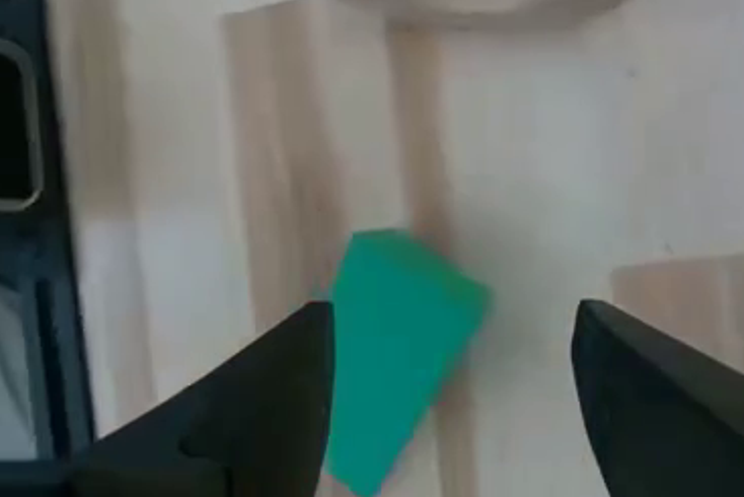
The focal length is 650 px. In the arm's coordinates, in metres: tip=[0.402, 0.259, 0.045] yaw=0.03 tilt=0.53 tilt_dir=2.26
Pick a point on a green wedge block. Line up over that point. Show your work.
Green wedge block: pixel (410, 305)
Spot straight below the gripper: (479, 316)
Offset right in the picture ≈ -0.013 m
Offset up in the picture ≈ 0.001 m
Picture right, in the arm's axes = (cos(yaw), sin(yaw)) = (cos(0.03), sin(0.03)) = (1.000, 0.030)
Picture up, in the arm's axes = (-sin(yaw), cos(yaw)) = (-0.030, 1.000)
Move = offset right × picture right + offset up × picture up = -0.013 × (1.000, 0.030) + 0.001 × (-0.030, 1.000) = (-0.013, 0.001) m
Target = tip + move = (0.402, 0.259) + (-0.013, 0.001) = (0.389, 0.260) m
Length of the move = √((-0.013)² + 0.001²) = 0.013 m
Lined up to begin with (within 0.02 m)? 0.013 < 0.02, so yes
